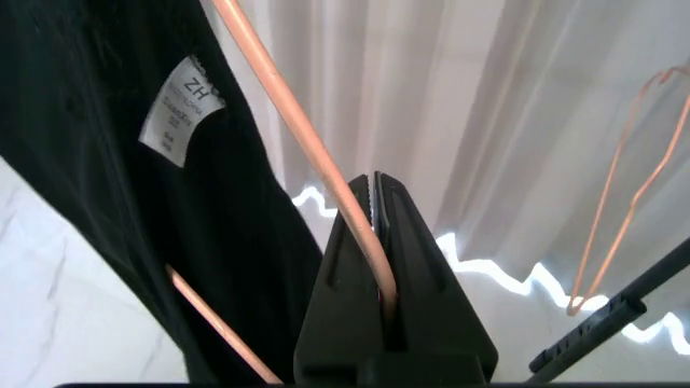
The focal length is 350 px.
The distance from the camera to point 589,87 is 29.5 inches.
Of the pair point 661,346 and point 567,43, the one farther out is point 661,346.
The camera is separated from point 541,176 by 36.8 inches.
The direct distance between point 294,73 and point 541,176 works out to 30.9 inches.
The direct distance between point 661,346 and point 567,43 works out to 42.8 inches.
